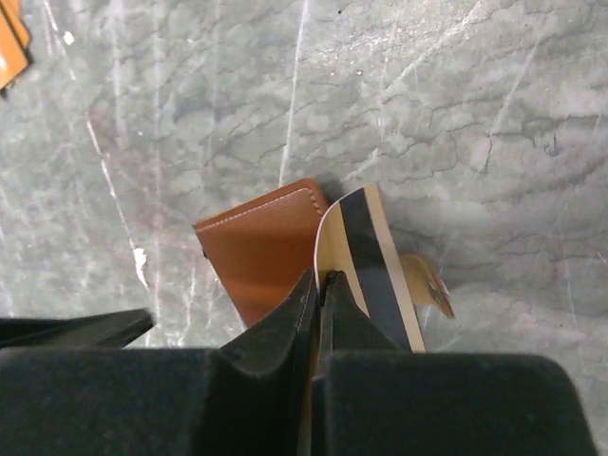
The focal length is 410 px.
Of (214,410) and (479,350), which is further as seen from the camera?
(479,350)

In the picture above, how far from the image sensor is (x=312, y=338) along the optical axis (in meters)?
0.088

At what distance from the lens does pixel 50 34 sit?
22.8cm

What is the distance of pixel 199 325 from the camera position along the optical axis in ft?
0.870

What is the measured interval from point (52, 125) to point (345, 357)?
0.945 feet

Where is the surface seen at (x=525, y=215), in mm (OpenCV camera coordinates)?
(72, -4, 127)

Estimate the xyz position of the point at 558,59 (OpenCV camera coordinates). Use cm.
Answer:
(6.9, -4.6, 10.6)

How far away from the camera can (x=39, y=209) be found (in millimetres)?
322

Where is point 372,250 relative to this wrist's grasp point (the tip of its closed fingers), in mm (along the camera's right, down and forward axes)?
(19, -9, 11)

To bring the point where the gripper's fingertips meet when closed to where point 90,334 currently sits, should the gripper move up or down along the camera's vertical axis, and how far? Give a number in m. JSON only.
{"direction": "down", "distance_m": 0.020}

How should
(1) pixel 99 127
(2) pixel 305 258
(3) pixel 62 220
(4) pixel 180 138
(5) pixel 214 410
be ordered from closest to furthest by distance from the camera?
(5) pixel 214 410, (2) pixel 305 258, (4) pixel 180 138, (1) pixel 99 127, (3) pixel 62 220

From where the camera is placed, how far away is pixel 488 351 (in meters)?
0.154

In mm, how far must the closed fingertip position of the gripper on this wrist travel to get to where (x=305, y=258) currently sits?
29

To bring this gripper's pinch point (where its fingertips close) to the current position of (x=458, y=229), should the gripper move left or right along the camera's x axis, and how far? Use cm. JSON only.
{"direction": "right", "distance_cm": 4.7}

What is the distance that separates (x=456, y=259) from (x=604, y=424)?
0.263 ft

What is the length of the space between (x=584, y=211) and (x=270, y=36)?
0.123 meters

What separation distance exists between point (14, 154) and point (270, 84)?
241mm

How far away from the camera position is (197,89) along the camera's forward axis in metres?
0.185

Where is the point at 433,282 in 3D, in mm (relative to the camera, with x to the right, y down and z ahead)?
(50, 21, 156)

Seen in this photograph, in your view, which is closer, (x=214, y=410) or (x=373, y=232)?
(x=214, y=410)

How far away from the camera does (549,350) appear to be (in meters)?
0.140

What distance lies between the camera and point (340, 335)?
84mm

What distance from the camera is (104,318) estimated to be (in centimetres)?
16.3

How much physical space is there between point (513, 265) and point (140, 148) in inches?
7.46

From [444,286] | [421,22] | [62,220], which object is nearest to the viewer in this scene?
[421,22]

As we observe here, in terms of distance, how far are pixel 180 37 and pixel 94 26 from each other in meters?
0.058

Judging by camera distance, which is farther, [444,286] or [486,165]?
[444,286]
